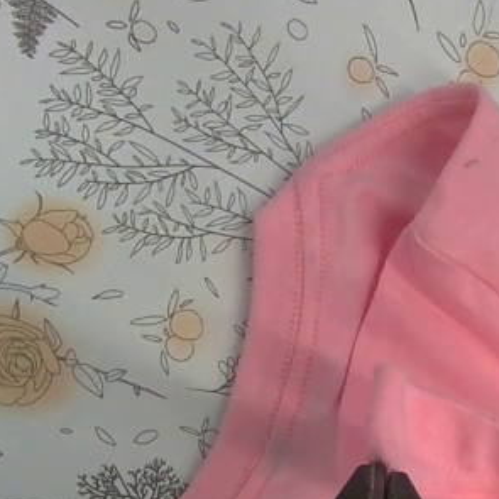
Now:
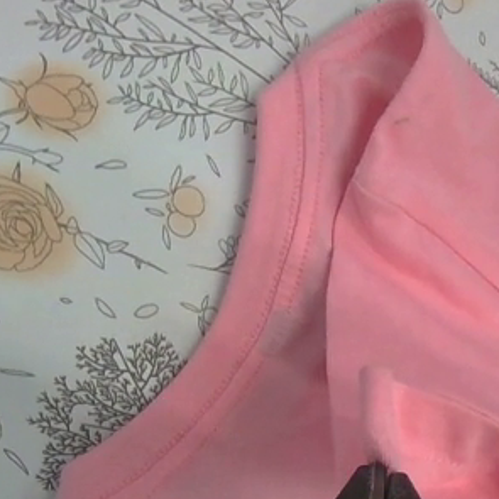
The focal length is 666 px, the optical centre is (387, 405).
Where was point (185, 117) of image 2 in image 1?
[181, 240]
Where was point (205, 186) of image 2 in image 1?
[203, 309]
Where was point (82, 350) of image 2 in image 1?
[83, 478]
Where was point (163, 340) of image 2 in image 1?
[163, 465]
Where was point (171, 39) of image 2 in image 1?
[166, 162]
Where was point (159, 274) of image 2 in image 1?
[158, 400]
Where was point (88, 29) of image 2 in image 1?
[82, 161]
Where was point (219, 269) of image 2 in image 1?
[218, 391]
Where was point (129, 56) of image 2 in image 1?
[123, 184]
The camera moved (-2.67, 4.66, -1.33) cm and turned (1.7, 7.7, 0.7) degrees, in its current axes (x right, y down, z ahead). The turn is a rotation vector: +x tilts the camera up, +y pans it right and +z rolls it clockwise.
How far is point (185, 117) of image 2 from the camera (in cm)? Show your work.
In image 1: (181, 240)
Lens distortion: small
With the camera's turn undone = (181, 240) rotated by (-1.7, -7.7, -0.7) degrees = (78, 256)
Disparity in y = 256 - 117 = 139 px
Pixels from centre = 256 - 405 = -149 px
Depth = (focal length · move down - pixels from centre · move ahead) / disparity = (666 · 4.66 - (-149) · (-1.33)) / 139 = (3103.56 - 198.17) / 139 = 2905.39 / 139 = 20.9 cm
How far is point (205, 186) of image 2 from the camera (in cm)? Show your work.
In image 1: (203, 309)
Lens distortion: small
With the camera's turn undone = (203, 309) rotated by (-1.7, -7.7, -0.7) degrees = (102, 328)
Disparity in y = 328 - 186 = 142 px
Pixels from centre = 328 - 405 = -77 px
Depth = (focal length · move down - pixels from centre · move ahead) / disparity = (666 · 4.66 - (-77) · (-1.33)) / 142 = (3103.56 - 102.41) / 142 = 3001.15 / 142 = 21.1 cm
